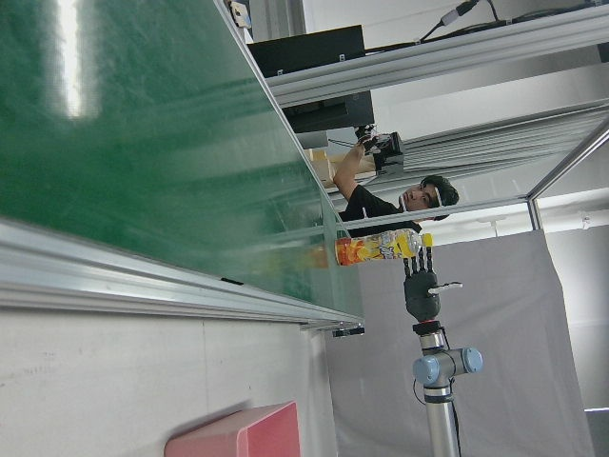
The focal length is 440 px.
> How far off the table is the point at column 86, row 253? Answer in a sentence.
The point at column 86, row 253 is 0.0 centimeters above the table.
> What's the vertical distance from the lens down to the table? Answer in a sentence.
The camera is 11.4 centimeters above the table.
